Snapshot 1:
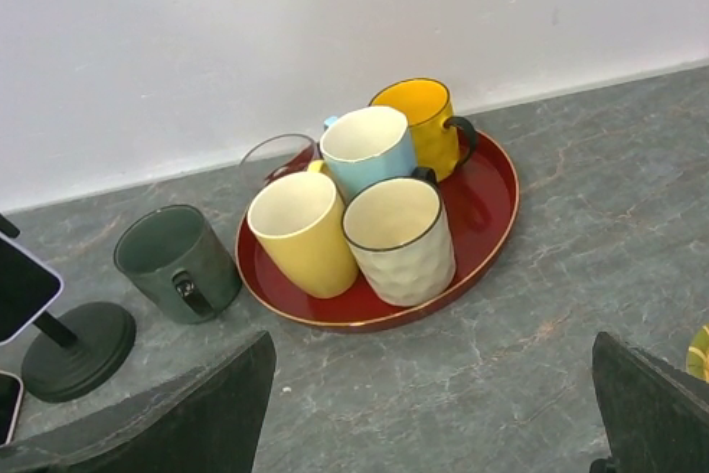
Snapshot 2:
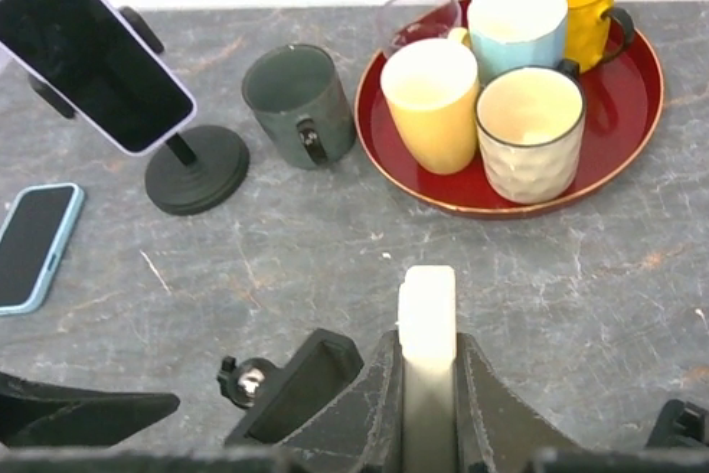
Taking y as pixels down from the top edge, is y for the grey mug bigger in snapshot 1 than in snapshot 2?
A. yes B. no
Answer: A
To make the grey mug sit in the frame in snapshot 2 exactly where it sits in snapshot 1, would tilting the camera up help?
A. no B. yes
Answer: B
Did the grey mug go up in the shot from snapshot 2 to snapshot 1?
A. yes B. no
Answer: B
